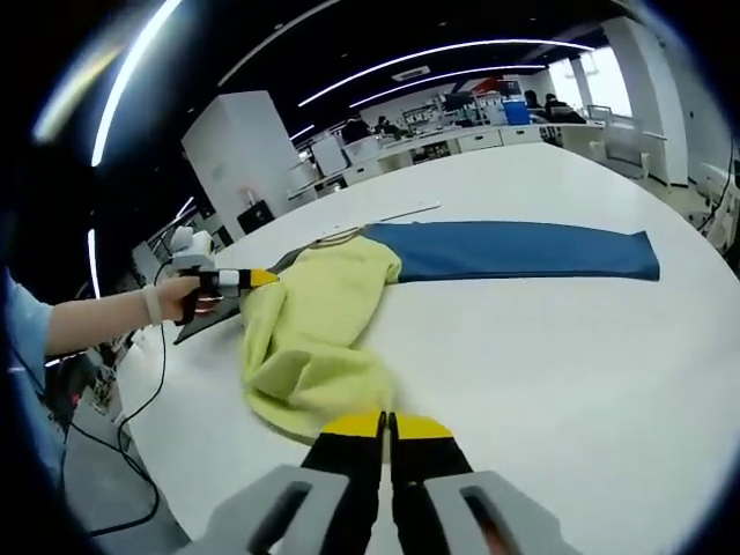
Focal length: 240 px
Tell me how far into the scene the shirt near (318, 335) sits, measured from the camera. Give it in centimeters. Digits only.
23
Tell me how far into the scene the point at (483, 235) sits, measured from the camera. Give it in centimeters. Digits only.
28
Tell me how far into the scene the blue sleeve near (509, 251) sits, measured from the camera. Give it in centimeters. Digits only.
24
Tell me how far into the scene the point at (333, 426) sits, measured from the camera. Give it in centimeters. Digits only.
9
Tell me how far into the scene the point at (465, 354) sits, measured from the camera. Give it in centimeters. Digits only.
17
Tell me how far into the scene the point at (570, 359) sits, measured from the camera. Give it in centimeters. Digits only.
12
